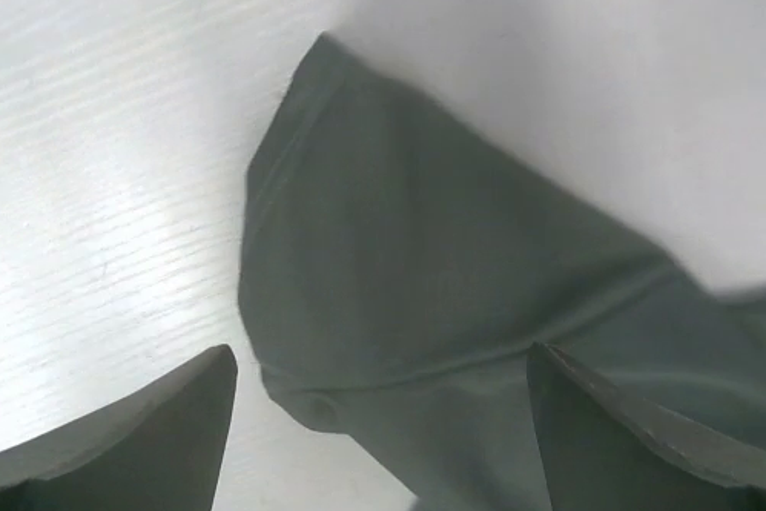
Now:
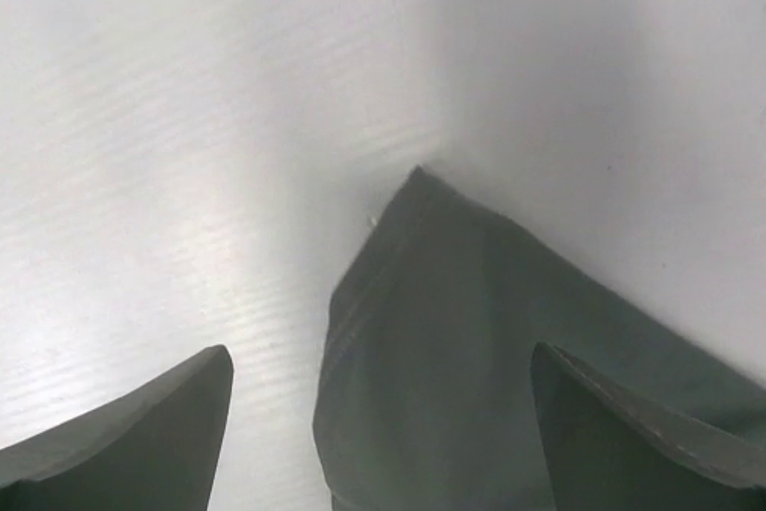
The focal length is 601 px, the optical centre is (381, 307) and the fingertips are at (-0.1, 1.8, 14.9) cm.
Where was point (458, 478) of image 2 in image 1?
[378, 338]
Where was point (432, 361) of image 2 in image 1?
[346, 229]
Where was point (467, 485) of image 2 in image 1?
[387, 344]
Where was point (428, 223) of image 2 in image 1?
[334, 90]
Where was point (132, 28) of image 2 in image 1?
out of view
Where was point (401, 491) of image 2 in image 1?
[325, 353]
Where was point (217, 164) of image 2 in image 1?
[116, 41]
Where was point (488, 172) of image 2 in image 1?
[392, 41]
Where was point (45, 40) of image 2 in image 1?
out of view
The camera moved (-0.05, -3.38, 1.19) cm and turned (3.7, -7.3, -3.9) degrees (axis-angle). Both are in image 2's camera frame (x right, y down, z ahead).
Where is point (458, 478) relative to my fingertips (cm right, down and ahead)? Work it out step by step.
In image 1: (378, 338)
Lens distortion: small
Without the rotation = (378, 338) rotated by (-3.7, 7.3, 3.9) degrees = (452, 380)
Disparity in y = 380 - 478 = -98 px
Pixels from centre = 380 - 307 = 73 px
Depth = (focal length * move down - pixels from centre * move ahead) / disparity = (601 * (-3.38) - 73 * 1.19) / (-98) = (-2031.38 - 86.87) / (-98) = -2118.25 / (-98) = 21.6 cm
Right of the camera = (x - centre x) * depth / focal length = (458 - 381) * 21.6 / 601 = 2.8 cm
Down from the camera = (y - centre y) * depth / focal length = (478 - 307) * 21.6 / 601 = 6.1 cm
From the fingertips = (right, down, depth) - fingertips = (2.8, 6.1, 21.6) - (-0.1, 1.8, 14.9) = (2.9, 4.3, 6.7) cm
Would closing now pinch that exact spot? no
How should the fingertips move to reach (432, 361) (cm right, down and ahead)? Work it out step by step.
In image 1: (346, 229)
Lens distortion: small
Without the rotation = (346, 229) rotated by (-3.7, 7.3, 3.9) degrees = (427, 269)
Disparity in y = 269 - 361 = -92 px
Pixels from centre = 269 - 307 = -38 px
Depth = (focal length * move down - pixels from centre * move ahead) / disparity = (601 * (-3.38) - (-38) * 1.19) / (-92) = (-2031.38 - (-45.22)) / (-92) = -1986.16 / (-92) = 21.6 cm
Right of the camera = (x - centre x) * depth / focal length = (432 - 381) * 21.6 / 601 = 1.8 cm
Down from the camera = (y - centre y) * depth / focal length = (361 - 307) * 21.6 / 601 = 1.9 cm
From the fingertips = (right, down, depth) - fingertips = (1.8, 1.9, 21.6) - (-0.1, 1.8, 14.9) = (1.9, 0.1, 6.7) cm
Would closing now pinch that exact spot? no
